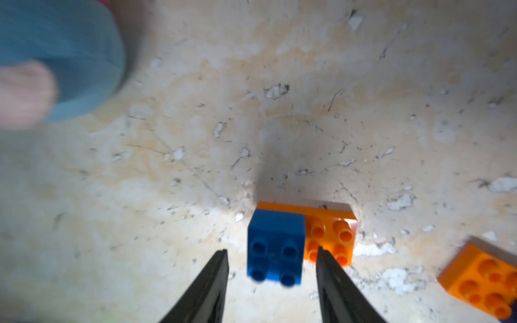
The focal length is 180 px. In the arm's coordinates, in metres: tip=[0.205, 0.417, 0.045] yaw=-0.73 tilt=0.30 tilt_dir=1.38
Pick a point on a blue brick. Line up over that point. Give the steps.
Blue brick: at (275, 249)
Where the gripper would land: (265, 261)
Gap right in the image ≈ 0.005 m
Gap up in the image ≈ 0.007 m
Image right, in the arm's axes = (cos(yaw), sin(yaw)) = (cos(-0.73), sin(-0.73)) = (0.745, -0.667)
Image up, in the arm's axes = (-sin(yaw), cos(yaw)) = (0.667, 0.745)
Move = gap right × image right + gap up × image up = 0.005 × (0.745, -0.667) + 0.007 × (0.667, 0.745) = (0.008, 0.002) m
New position = tip + move = (0.205, 0.417) + (0.008, 0.002) = (0.213, 0.419) m
Length of the move = √(0.008² + 0.002²) = 0.008 m
Lined up before the move (within 0.02 m)? 0.008 < 0.02, so yes
